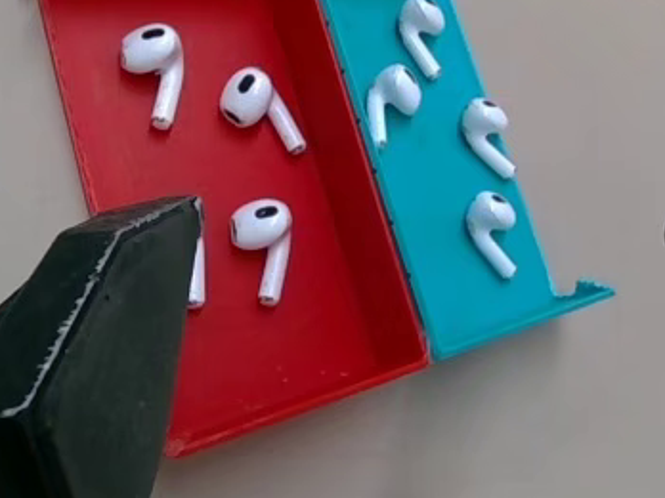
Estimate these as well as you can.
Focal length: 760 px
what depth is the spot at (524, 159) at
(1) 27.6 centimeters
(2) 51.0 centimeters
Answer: 1
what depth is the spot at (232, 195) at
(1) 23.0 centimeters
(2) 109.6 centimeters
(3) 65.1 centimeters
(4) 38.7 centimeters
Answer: 1
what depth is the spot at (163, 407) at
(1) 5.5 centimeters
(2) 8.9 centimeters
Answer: 2
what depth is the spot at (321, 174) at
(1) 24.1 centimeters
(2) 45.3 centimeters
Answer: 1
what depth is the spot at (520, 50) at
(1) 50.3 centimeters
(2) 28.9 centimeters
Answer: 2
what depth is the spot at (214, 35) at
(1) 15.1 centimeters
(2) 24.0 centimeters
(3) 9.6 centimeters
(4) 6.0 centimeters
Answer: 2
